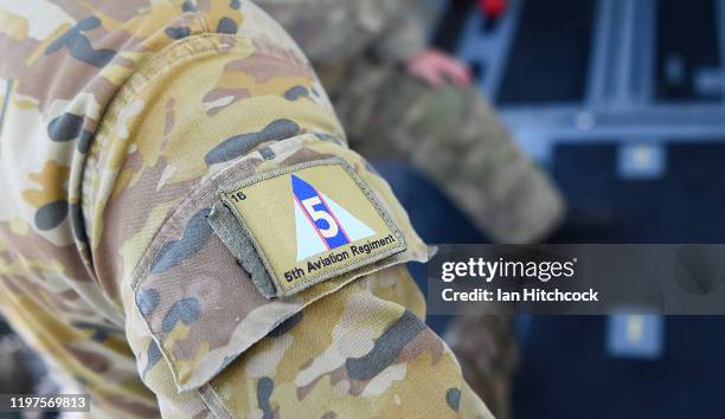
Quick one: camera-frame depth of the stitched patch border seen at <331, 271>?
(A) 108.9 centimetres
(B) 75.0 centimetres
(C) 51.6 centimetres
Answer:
B
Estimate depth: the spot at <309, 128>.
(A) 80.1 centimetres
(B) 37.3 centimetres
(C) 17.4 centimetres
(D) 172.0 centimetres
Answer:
A
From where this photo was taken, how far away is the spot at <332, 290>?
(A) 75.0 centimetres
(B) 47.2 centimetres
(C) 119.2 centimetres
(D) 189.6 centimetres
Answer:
A
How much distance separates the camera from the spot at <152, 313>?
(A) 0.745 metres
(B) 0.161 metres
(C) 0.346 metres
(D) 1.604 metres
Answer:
A
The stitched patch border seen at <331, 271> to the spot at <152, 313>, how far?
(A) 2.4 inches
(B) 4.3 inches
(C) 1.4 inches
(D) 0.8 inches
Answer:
B
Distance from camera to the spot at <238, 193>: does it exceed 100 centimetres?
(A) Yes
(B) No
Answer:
B
